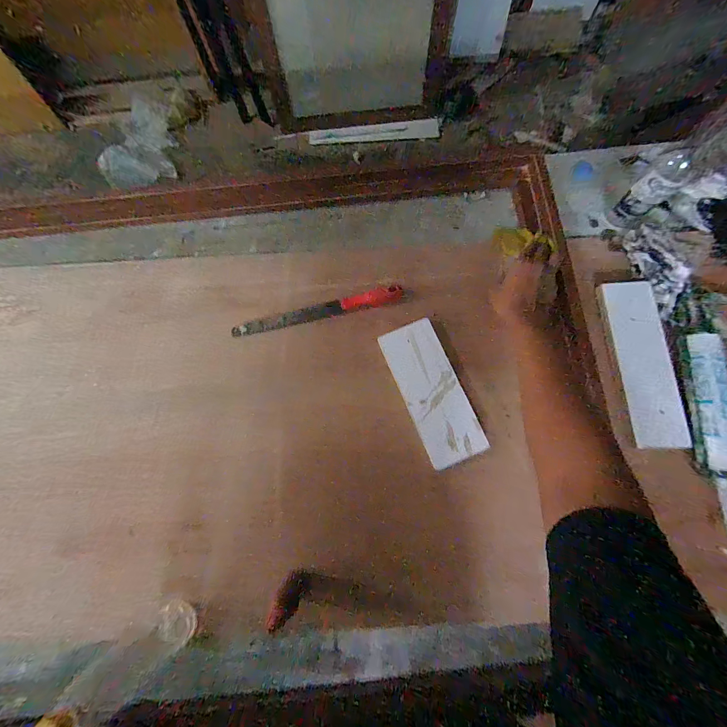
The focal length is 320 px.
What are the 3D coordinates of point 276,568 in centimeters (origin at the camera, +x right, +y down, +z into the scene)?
(-14.0, 32.9, 50.7)

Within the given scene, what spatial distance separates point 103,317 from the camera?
57.9 centimetres

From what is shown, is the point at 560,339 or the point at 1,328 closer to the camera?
the point at 560,339

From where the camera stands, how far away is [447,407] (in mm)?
504

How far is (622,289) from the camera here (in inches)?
21.48

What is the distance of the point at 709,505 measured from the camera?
1.517 feet

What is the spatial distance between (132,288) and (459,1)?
30.89 inches

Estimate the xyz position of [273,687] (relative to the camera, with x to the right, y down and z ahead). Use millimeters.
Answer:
(-125, 450, 439)

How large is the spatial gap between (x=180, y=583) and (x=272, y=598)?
0.138 meters

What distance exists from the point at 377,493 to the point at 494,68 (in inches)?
33.30

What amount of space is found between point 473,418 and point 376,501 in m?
0.223

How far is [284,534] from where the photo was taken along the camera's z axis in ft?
1.716

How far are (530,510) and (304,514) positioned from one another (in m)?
0.357

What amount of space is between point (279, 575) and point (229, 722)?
0.166 metres

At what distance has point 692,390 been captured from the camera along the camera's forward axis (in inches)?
19.26

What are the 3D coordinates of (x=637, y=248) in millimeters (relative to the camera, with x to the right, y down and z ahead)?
(482, -203, 558)

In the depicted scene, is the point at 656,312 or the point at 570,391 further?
the point at 656,312

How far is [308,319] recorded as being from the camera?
1.813 feet

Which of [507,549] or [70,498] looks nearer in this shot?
[507,549]

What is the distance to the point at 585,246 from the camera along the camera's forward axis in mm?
589

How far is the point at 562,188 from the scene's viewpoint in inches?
24.65
